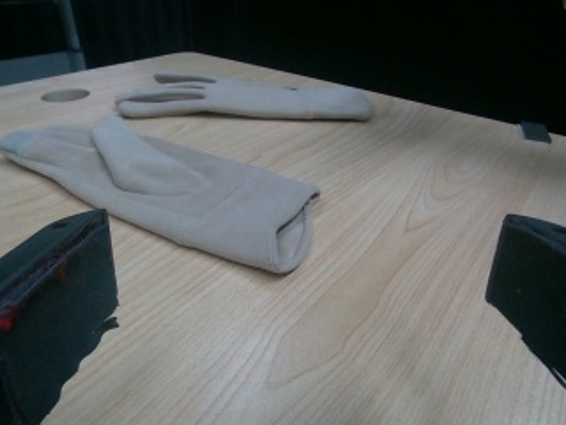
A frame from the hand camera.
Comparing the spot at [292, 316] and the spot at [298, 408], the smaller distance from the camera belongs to the spot at [298, 408].
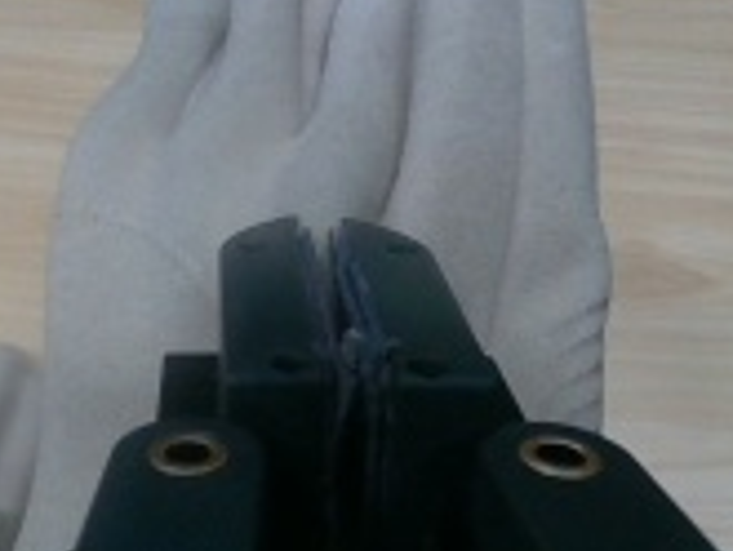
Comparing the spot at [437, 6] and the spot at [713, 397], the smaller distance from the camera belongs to the spot at [437, 6].
